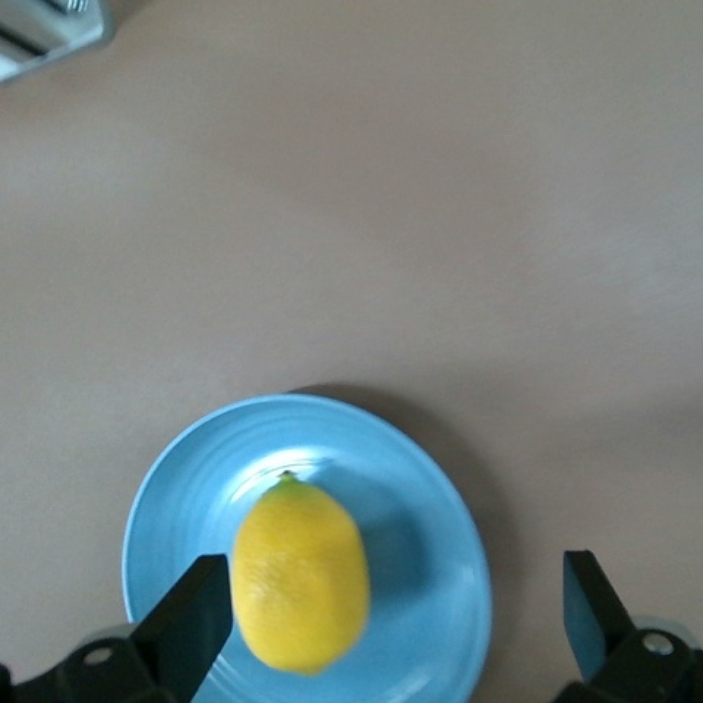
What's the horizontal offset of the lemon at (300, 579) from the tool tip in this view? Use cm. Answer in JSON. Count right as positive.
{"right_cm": -4.7}

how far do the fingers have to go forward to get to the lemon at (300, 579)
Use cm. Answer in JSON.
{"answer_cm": 7.7}

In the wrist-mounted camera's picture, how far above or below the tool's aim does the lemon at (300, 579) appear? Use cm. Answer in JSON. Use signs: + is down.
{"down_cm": 4.7}

